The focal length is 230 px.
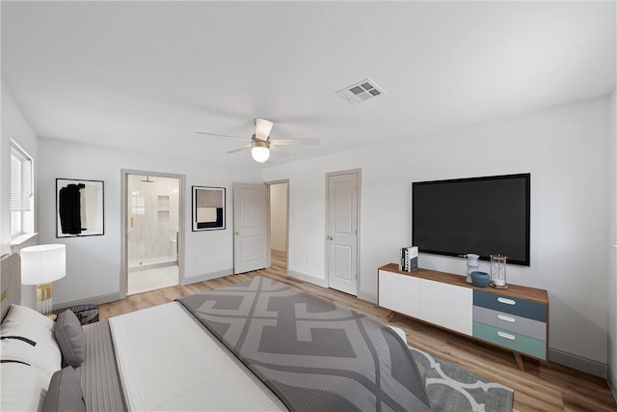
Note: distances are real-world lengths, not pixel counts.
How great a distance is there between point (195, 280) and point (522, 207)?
506 cm

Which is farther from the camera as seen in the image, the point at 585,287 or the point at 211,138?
the point at 211,138

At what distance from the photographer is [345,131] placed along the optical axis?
2.95m

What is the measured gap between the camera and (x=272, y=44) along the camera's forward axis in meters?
1.39

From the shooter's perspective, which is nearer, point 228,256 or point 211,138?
point 211,138

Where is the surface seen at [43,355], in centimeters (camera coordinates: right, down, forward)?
(-139, 78, 123)

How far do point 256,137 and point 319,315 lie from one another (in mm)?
1876

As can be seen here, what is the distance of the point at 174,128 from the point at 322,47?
7.16ft

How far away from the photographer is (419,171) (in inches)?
124

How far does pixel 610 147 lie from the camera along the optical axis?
2.03 metres

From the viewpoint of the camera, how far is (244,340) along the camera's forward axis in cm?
162

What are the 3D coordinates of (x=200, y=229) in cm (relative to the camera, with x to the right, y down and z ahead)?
(-214, 46, 464)

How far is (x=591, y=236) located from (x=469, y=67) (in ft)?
6.42

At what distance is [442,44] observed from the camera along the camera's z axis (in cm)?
139

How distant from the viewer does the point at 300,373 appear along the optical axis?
1.30 meters

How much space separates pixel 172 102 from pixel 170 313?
1894 millimetres

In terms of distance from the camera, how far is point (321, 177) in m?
4.39

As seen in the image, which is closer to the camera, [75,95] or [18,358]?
[18,358]

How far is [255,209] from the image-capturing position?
5434 millimetres

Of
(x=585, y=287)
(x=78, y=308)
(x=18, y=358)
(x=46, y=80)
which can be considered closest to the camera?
(x=18, y=358)

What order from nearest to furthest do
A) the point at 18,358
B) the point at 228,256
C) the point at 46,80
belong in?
the point at 18,358 < the point at 46,80 < the point at 228,256

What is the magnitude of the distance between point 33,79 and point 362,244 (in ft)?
12.7

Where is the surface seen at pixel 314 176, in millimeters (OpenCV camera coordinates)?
(120, -574, 4512)
